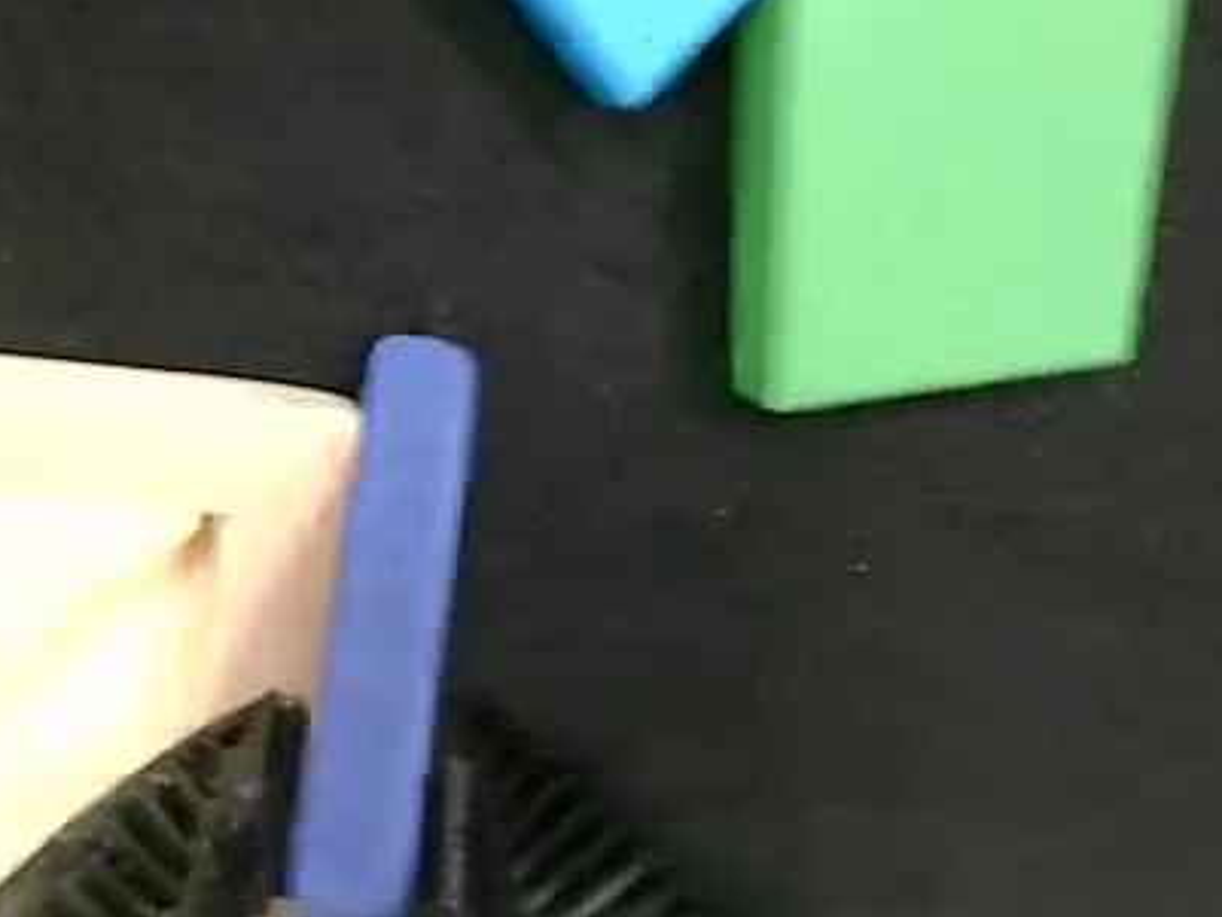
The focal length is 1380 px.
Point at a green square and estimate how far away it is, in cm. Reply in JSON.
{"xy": [949, 108], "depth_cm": 11.9}
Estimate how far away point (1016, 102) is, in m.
0.12
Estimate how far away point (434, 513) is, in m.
0.12
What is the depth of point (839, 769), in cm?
15.6
